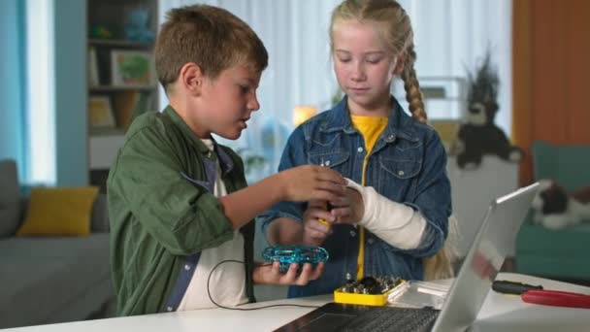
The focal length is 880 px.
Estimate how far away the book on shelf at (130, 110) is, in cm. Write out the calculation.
Endpoints: (112, 106), (156, 106)
Actual size ≈ 29.2 cm
Size in pixels = 156 - 112 = 44 px
Distance from the camera = focal length * actual size / size in pixels = 880 * 29.2 / 44 = 584.0 cm
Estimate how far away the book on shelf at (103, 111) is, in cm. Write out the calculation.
Endpoints: (102, 95), (102, 127)
Actual size ≈ 21.3 cm
Size in pixels = 127 - 95 = 32 px
Distance from the camera = focal length * actual size / size in pixels = 880 * 21.3 / 32 = 585.8 cm
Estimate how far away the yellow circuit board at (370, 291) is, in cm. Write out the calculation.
Endpoints: (334, 291), (405, 291)
Actual size ≈ 11.7 cm
Size in pixels = 405 - 334 = 71 px
Distance from the camera = focal length * actual size / size in pixels = 880 * 11.7 / 71 = 145.0 cm
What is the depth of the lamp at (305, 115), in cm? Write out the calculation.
Endpoints: (293, 122), (317, 108)
Actual size ≈ 18.1 cm
Size in pixels = sqrt((317 - 293)^2 + (122 - 108)^2) = 28 px
Distance from the camera = focal length * actual size / size in pixels = 880 * 18.1 / 28 = 568.9 cm
